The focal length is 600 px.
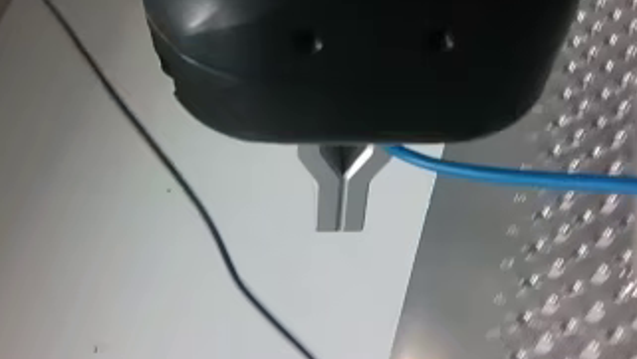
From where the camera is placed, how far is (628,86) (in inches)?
13.66

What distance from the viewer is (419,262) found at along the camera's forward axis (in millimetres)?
340

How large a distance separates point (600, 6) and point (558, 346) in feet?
0.709

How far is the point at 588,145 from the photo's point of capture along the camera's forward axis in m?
0.337

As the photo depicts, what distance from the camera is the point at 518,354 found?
0.970 ft

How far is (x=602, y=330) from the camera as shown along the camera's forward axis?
0.287m

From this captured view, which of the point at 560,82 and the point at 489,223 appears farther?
the point at 560,82

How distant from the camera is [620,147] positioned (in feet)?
1.082

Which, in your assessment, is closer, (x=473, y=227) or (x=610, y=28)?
(x=473, y=227)

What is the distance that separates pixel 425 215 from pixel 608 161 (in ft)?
0.326

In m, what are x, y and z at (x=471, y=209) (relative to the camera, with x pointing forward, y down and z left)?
(0.345, 0.017, -0.086)

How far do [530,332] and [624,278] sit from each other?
5.0cm

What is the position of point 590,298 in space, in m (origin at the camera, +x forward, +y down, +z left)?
(0.296, 0.058, -0.131)

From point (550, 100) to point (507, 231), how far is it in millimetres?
88

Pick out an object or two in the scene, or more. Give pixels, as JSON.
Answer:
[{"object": "blue cable", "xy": [540, 177]}]

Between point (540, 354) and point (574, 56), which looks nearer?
point (540, 354)

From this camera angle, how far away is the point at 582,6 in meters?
0.388

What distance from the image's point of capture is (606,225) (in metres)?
0.311
